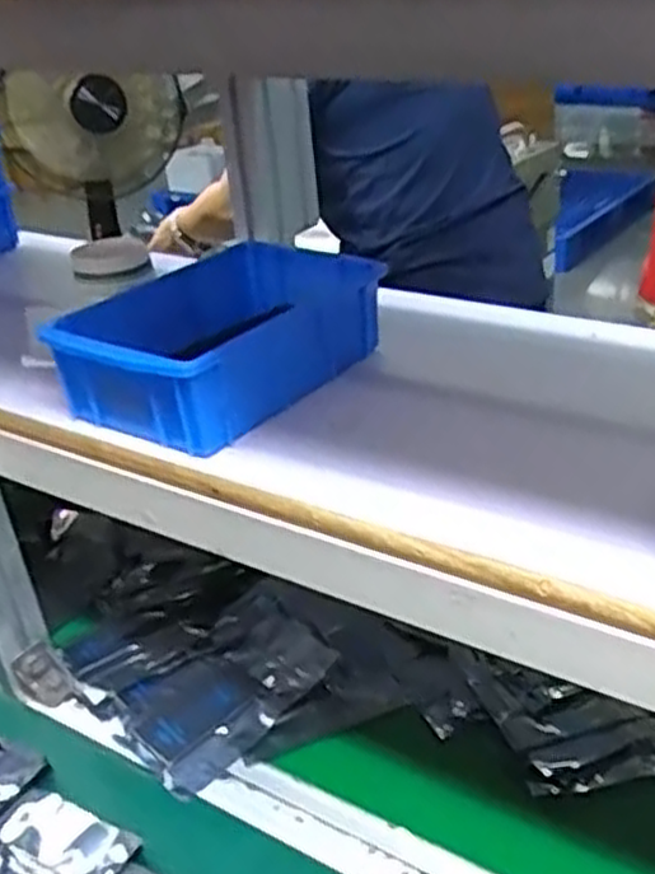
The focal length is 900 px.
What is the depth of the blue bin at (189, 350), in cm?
59.2
